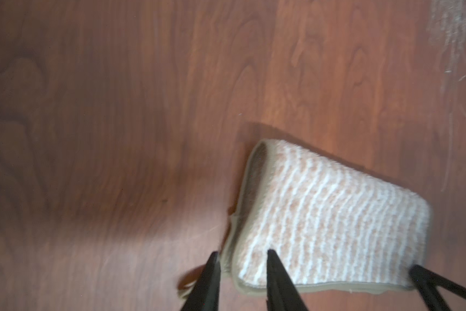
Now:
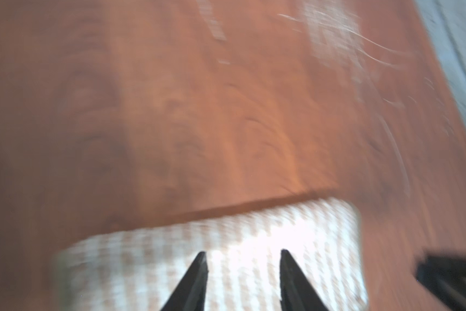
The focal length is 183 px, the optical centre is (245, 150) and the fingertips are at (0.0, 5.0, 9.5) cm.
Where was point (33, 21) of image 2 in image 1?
out of view
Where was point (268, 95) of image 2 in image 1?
[382, 38]
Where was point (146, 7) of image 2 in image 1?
out of view
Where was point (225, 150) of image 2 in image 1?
[337, 62]
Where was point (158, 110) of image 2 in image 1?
out of view
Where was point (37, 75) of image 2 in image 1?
out of view
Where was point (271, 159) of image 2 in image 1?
[365, 93]
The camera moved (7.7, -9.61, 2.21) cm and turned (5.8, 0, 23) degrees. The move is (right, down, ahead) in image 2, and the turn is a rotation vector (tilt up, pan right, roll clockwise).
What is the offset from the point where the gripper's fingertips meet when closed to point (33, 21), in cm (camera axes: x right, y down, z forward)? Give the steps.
Match in image 1: out of view, so can't triangulate
Depth by eye ≈ 14.1 cm
Right of the camera ≈ -16.4 cm
Down from the camera ≈ -9.4 cm
From the fingertips = (right, down, depth) − fingertips = (-16.4, -9.4, 14.1) − (0.0, 5.0, 9.5) = (-16.4, -14.4, 4.6) cm
Between the fingers? no
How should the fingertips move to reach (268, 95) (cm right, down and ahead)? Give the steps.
Match in image 1: (382, 38)
Lens distortion: small
With the camera's turn undone = (382, 38) rotated by (-5.8, 0, -23) degrees = (325, 21)
Disparity in y = 21 − 95 = -74 px
Pixels from centre = 21 − 150 = -129 px
Depth = (focal length × move down − pixels from centre × move ahead) ÷ disparity = (183 × (-9.61) − (-129) × 2.21) ÷ (-74) = (-1758.63 − (-285.09)) ÷ (-74) = -1473.54 ÷ (-74) = 19.9 cm
Right of the camera ≈ 2.5 cm
Down from the camera ≈ -5.7 cm
From the fingertips = (right, down, depth) − fingertips = (2.5, -5.7, 19.9) − (0.0, 5.0, 9.5) = (2.5, -10.7, 10.4) cm
Between the fingers? no
